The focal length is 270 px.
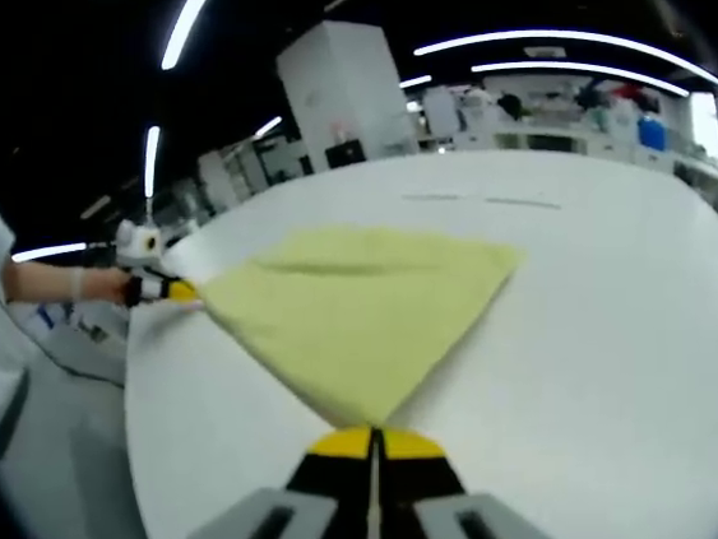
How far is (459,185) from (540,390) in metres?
0.460

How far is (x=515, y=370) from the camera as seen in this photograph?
5.13 inches

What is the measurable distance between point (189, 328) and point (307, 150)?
322.2 centimetres

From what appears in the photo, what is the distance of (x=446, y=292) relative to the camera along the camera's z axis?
19.4cm

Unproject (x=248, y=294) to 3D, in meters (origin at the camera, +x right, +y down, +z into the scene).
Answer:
(-0.143, 0.030, 0.322)

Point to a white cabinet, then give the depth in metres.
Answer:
(346, 94), 2.377 metres

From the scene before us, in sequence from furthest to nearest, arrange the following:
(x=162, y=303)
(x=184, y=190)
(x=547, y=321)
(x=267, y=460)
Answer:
(x=184, y=190)
(x=162, y=303)
(x=547, y=321)
(x=267, y=460)

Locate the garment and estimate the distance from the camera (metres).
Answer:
(359,317), 0.199 metres

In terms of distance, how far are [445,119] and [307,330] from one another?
8.134 feet

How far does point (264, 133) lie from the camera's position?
530.4 centimetres

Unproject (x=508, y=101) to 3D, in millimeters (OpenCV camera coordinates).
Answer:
(2739, -3342, 3782)

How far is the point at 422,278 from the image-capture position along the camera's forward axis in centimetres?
21.9

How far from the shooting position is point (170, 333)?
0.327 metres

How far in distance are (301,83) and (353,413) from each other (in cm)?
344.1

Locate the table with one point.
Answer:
[614, 343]

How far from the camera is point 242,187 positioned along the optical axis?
5562mm

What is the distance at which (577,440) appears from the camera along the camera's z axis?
7.7 cm

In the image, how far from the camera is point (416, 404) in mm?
133

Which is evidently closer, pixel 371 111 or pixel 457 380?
pixel 457 380

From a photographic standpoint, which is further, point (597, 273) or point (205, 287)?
point (205, 287)
